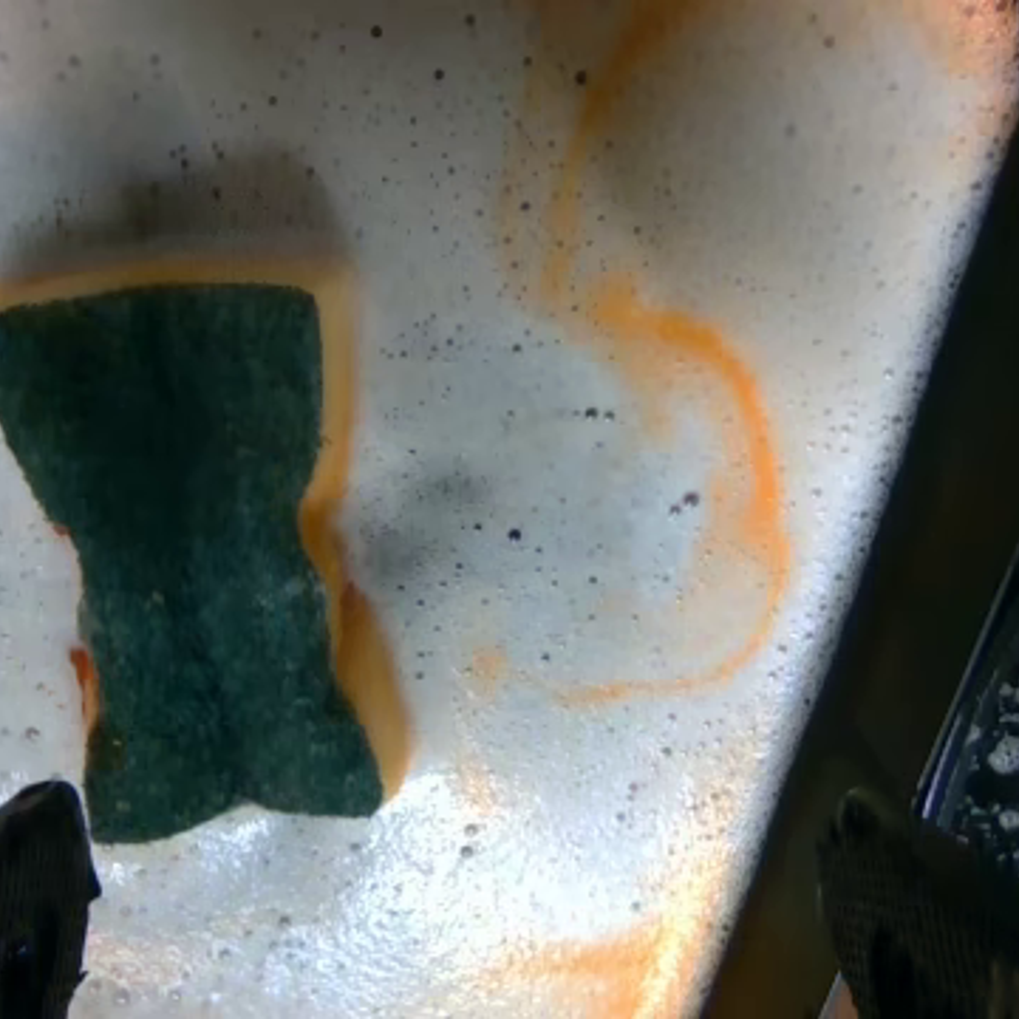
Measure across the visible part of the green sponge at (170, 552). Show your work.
True size ~ 8.4 cm
Edges: (135, 289), (206, 822)
Size in the image = sqrt((206 - 135)**2 + (822 - 289)**2) = 538 px
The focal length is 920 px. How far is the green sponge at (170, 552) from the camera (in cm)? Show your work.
Depth = focal length * true size / size in the image = 920 * 8.4 / 538 = 14.4 cm
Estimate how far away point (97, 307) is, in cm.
13.0
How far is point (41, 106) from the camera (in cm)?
13.9
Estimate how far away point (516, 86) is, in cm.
14.5
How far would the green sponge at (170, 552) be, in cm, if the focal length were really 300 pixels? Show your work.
Depth = focal length * true size / size in the image = 300 * 8.4 / 538 = 4.7 cm
